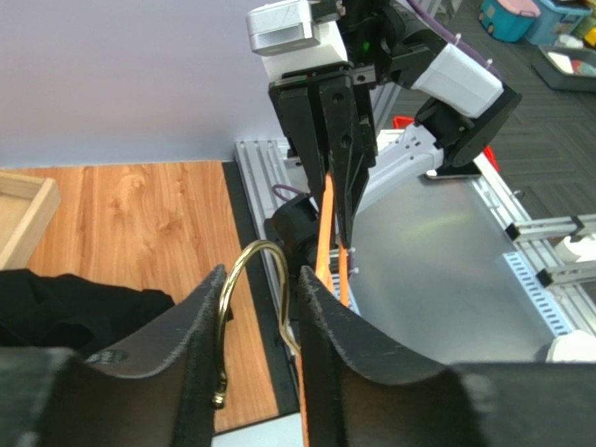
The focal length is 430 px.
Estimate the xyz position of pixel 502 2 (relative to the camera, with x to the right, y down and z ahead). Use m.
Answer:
(1.507, -1.636, 3.261)

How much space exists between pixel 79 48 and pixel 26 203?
0.27m

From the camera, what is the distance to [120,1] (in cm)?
61.1

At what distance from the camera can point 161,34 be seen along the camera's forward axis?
670mm

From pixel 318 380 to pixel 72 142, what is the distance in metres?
0.83

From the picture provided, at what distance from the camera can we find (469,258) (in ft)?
2.75

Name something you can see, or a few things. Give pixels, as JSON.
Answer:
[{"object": "hook", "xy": [260, 244]}]

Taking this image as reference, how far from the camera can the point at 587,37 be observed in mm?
3332

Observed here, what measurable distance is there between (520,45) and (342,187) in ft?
12.34

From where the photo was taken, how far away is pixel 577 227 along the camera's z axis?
3.040 ft

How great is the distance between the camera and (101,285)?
1.900ft

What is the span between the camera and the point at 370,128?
0.35 m

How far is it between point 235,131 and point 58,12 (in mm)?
375

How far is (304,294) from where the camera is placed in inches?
4.67

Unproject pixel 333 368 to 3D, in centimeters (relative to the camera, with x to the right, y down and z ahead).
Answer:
(0.6, 2.5, 7.6)

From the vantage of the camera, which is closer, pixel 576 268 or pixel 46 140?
pixel 46 140

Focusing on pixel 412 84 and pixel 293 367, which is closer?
pixel 412 84

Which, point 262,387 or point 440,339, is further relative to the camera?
point 440,339
